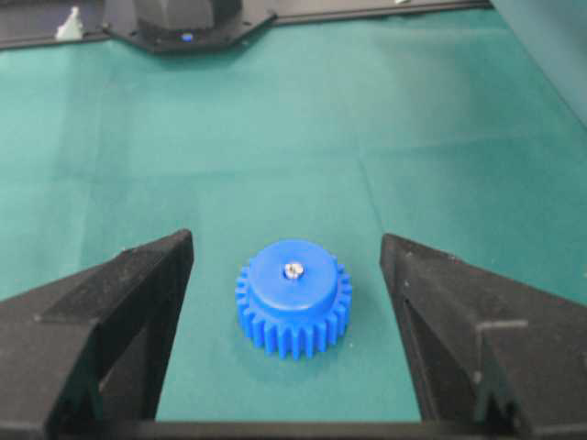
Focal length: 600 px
* **distance from camera to the gear at 293,298:** 0.384 meters.
* **nearer item, pixel 312,283 vs pixel 416,256:** Pixel 416,256.
* **distance camera to pixel 337,27:** 0.692 meters.
* **depth order pixel 340,347 vs pixel 47,50 - farther:** Pixel 47,50.
* **depth at pixel 56,56:** 0.660 meters.
* **pixel 52,192 distance from lens:** 0.514 meters.
